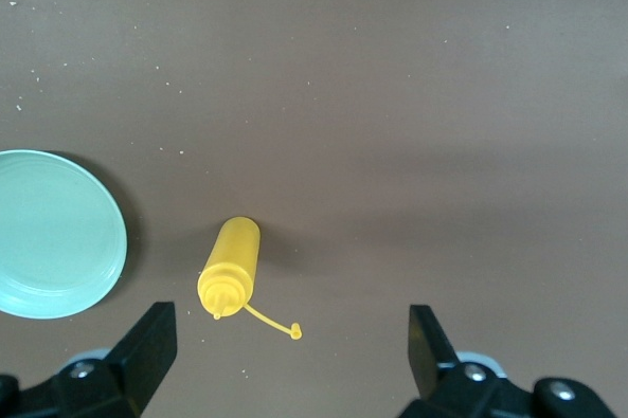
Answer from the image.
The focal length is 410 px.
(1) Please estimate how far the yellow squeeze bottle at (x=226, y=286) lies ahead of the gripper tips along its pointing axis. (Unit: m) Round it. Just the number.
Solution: 0.18
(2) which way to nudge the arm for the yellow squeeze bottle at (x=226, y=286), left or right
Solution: left
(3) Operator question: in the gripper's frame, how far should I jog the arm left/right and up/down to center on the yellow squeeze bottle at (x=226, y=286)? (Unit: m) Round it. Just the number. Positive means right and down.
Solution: [-0.07, 0.06]
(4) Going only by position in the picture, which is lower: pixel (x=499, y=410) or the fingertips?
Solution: Pixel (x=499, y=410)
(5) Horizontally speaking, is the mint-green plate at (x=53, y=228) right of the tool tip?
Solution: No
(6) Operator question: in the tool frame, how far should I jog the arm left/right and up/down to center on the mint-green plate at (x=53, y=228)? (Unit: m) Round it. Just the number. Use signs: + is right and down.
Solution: [-0.30, 0.05]
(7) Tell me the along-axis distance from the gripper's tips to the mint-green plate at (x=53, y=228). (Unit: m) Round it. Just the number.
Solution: 0.30
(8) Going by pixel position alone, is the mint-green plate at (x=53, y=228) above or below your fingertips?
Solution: Above
